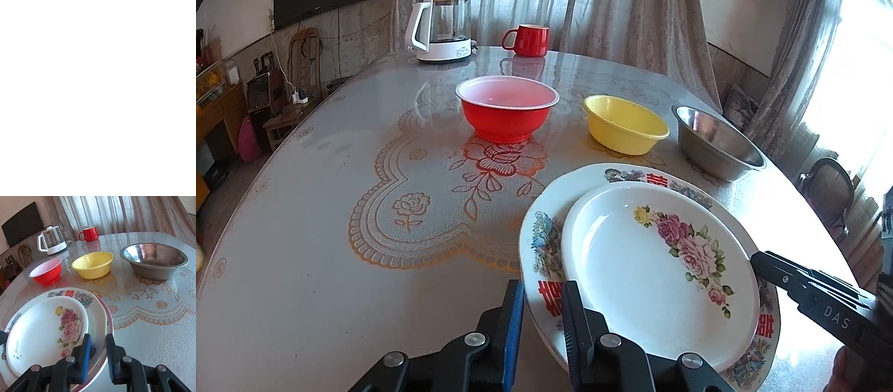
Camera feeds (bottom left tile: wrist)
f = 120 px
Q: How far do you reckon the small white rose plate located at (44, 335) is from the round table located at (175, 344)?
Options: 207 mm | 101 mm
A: 207 mm
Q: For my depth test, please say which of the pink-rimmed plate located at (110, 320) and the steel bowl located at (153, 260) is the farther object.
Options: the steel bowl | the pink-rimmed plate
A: the steel bowl
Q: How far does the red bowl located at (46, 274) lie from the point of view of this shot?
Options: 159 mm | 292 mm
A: 292 mm
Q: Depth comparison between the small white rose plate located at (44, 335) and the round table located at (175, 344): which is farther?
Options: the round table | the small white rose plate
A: the small white rose plate
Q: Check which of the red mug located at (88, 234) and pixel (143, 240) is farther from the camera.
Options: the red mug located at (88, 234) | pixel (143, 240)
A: the red mug located at (88, 234)
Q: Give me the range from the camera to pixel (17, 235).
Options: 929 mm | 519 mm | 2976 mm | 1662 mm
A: 1662 mm
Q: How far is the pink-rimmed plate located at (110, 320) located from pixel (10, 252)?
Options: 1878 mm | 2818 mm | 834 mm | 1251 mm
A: 2818 mm
